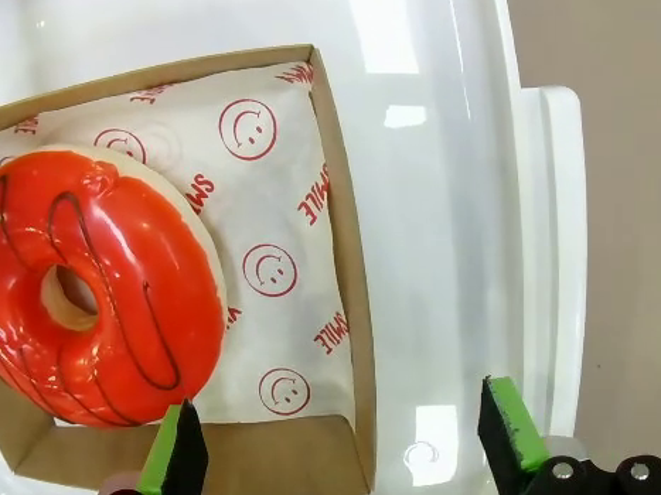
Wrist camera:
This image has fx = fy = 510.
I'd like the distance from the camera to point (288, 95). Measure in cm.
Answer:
14.4
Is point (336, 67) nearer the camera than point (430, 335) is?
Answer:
yes
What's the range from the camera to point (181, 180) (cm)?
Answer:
15.3
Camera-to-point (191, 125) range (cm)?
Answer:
14.8
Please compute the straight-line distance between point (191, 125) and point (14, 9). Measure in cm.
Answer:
7.9
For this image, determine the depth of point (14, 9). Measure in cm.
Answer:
13.8
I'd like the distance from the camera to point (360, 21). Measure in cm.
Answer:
13.6
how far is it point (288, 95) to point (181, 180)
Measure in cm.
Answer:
4.2
